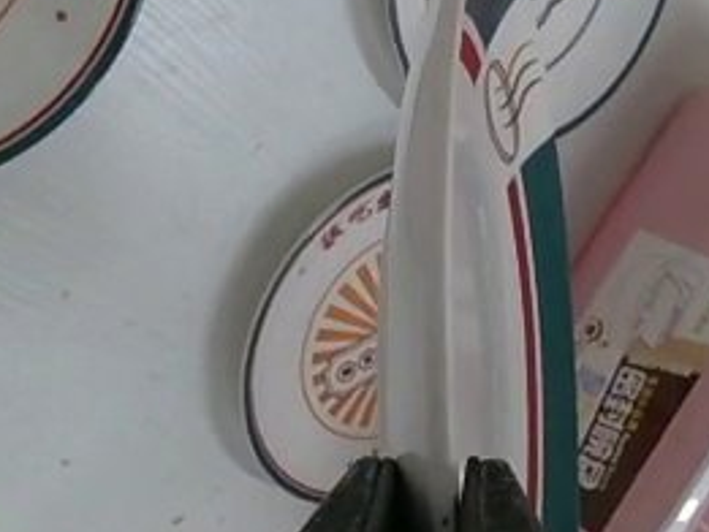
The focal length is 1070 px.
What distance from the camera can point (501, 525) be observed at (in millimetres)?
109

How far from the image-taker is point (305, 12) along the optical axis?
16.72 inches

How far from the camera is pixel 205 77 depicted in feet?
1.341

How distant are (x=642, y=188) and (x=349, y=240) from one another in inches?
7.61

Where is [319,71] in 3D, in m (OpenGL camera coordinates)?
(-0.013, 0.077, -0.438)

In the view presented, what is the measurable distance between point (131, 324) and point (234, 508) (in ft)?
0.394

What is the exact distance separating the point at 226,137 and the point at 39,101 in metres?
0.081

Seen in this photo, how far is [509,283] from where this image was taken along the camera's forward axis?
167 mm

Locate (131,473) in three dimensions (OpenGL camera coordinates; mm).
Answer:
(-94, -89, -458)

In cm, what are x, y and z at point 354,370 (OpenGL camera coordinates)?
(0.1, -5.0, -50.8)

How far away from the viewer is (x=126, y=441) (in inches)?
17.66

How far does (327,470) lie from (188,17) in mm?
228

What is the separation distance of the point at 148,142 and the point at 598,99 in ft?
0.762

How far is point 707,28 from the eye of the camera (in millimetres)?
584

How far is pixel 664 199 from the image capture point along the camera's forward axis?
1.841ft

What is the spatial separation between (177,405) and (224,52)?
14.8 centimetres

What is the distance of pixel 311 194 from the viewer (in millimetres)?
458

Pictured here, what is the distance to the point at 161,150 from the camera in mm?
409
